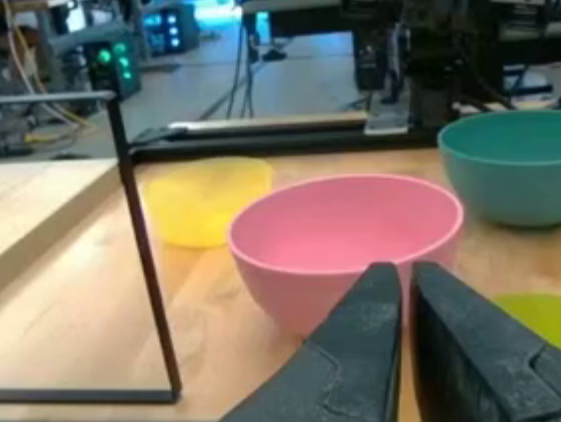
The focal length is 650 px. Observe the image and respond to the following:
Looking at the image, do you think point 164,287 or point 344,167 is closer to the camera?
point 164,287

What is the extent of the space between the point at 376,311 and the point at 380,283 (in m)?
0.012

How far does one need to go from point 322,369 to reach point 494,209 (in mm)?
449

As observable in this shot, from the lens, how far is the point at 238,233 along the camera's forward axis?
414 millimetres

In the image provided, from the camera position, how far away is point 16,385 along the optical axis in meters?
0.419

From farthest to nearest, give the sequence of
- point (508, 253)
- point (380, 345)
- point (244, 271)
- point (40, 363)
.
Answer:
point (508, 253) → point (40, 363) → point (244, 271) → point (380, 345)

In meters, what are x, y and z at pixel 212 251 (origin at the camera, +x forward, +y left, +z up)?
(0.556, 0.055, -0.033)

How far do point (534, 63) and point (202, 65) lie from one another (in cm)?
377.3

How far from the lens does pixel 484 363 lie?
0.229 feet

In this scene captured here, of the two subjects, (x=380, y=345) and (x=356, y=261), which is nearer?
(x=380, y=345)

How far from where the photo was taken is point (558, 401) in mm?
60

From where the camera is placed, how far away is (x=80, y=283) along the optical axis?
53.3 centimetres

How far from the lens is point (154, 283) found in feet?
1.147

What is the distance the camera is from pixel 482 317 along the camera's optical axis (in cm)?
8.2

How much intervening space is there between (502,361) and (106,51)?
156.66 inches

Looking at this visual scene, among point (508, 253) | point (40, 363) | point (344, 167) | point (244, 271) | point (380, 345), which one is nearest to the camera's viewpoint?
point (380, 345)

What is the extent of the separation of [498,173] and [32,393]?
0.340 metres

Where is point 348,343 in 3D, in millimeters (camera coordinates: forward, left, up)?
(76, -8, -15)

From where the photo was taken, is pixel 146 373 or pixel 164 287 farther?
pixel 164 287

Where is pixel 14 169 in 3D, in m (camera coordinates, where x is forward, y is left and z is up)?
(0.330, 0.129, 0.021)

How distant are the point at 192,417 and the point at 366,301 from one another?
0.299 meters

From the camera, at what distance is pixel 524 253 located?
0.475 m

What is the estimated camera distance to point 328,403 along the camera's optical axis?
0.062m
